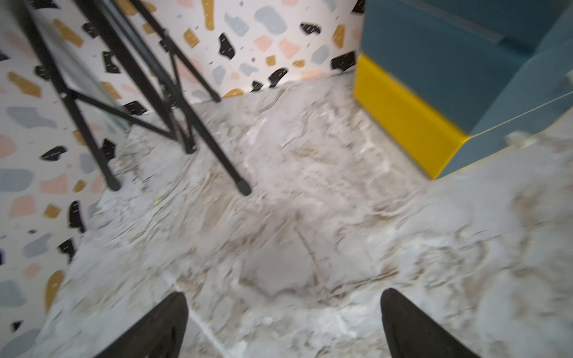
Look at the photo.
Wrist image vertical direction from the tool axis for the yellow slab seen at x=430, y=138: up
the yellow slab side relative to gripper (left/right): right
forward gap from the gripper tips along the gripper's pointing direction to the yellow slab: 18.2 cm
